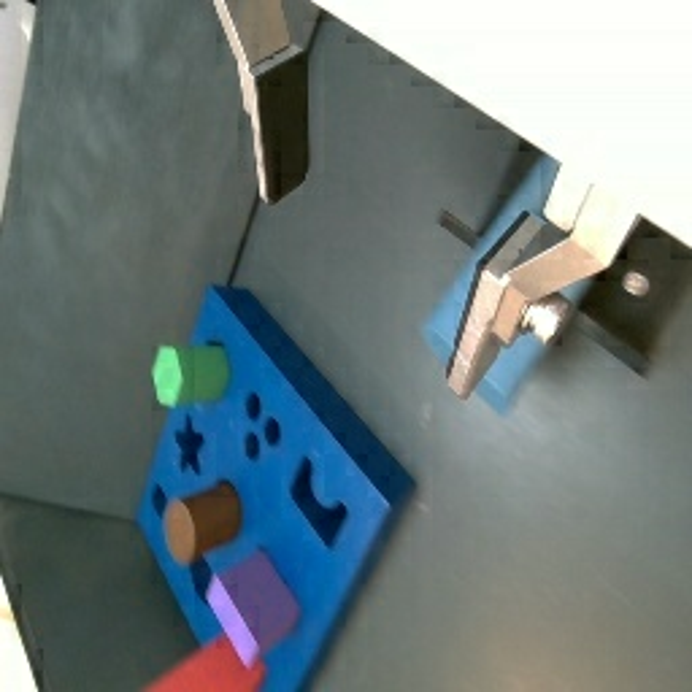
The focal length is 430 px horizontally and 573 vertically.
Order point (298, 139) and point (155, 590) by distance to the camera: which is closest?
Answer: point (298, 139)
For my depth test, please say which of point (525, 358) and point (150, 644) is the farther object.
Answer: point (150, 644)
which one is more distant point (160, 260) or point (387, 579)
Answer: point (160, 260)
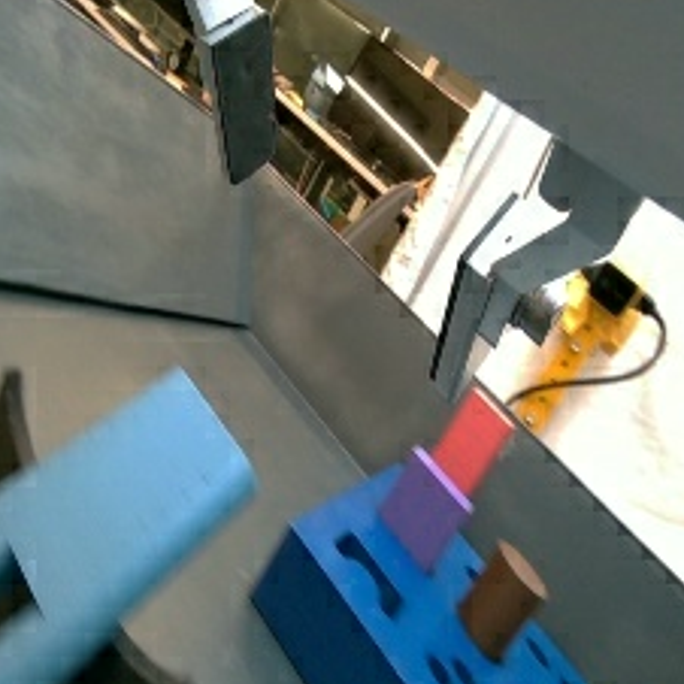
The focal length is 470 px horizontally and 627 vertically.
Order point (343, 207) and point (167, 231) by distance to the camera: which is closest?
Answer: point (167, 231)
For my depth test, please say which of point (658, 340) and point (452, 582) is the farther object.
Answer: point (658, 340)
which one is more distant point (549, 488) or point (161, 19)
Answer: point (161, 19)
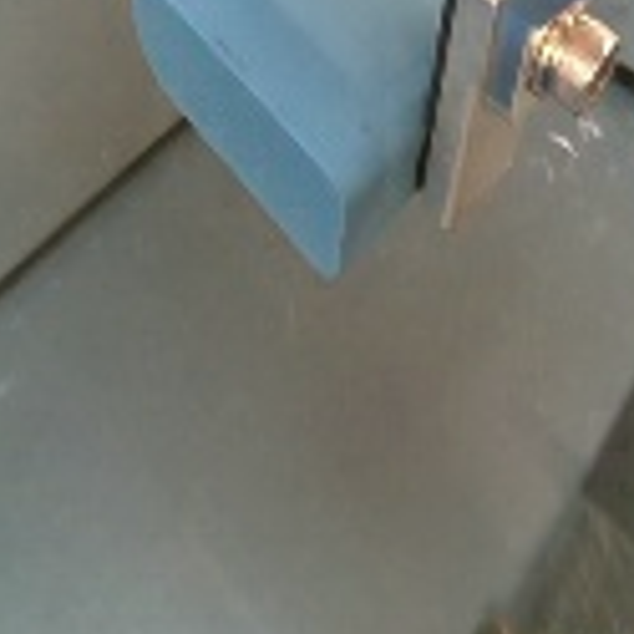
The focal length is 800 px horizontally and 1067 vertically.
Order point (357, 12) and point (251, 494) by distance to the camera: which is closest?
Answer: point (357, 12)
For my depth test, please say which of point (332, 621) and point (601, 190) is the farther object.
Answer: point (601, 190)
